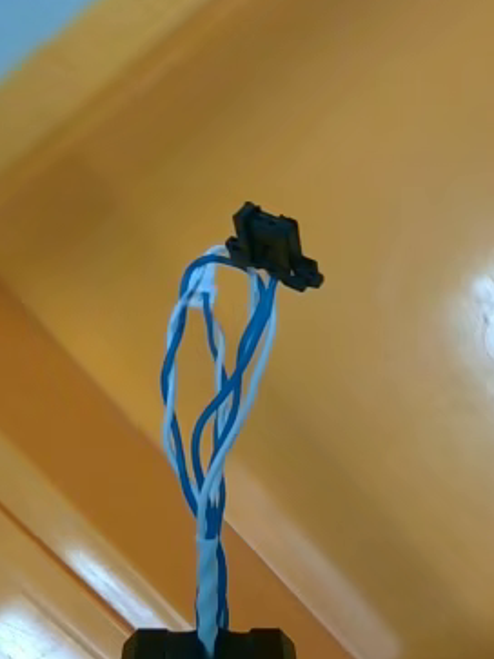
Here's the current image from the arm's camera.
(1) Judging by depth only, is point (26, 527) nearer to the viewer than point (267, 409)?
Solution: yes
(2) Judging by depth only, is point (420, 534) nearer to the viewer than point (286, 138)?
Solution: no
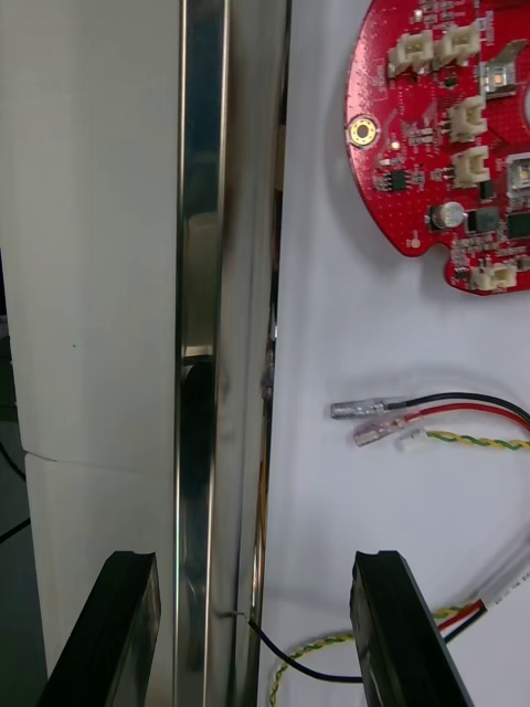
(3) Judging by depth only, is point (401, 137) nearer to the viewer than point (374, 346)?
Solution: yes
(4) Judging by depth only, is point (103, 518) nearer to the viewer than point (139, 232)?
Solution: no
